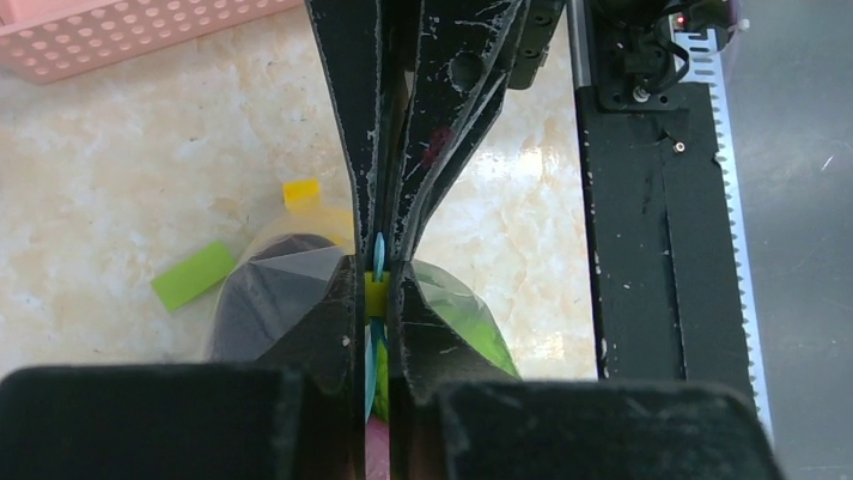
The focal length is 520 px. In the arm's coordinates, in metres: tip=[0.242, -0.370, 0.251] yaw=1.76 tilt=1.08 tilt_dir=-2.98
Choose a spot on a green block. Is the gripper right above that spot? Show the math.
Green block: pixel (194, 274)
Where the gripper would land: (359, 302)
Offset right in the image ≈ -0.114 m
Offset up in the image ≈ 0.017 m
Image right, in the arm's axes = (cos(yaw), sin(yaw)) = (cos(1.76), sin(1.76)) = (-0.188, 0.982)
Image up, in the arm's axes = (-sin(yaw), cos(yaw)) = (-0.982, -0.188)
Move = offset right × image right + offset up × image up = -0.114 × (-0.188, 0.982) + 0.017 × (-0.982, -0.188) = (0.005, -0.115) m
New position = tip + move = (0.242, -0.370) + (0.005, -0.115) = (0.247, -0.485) m
Length of the move = √(0.005² + (-0.115)²) = 0.115 m
Lined up (within 0.02 m)? 0.115 ≥ 0.02, so no
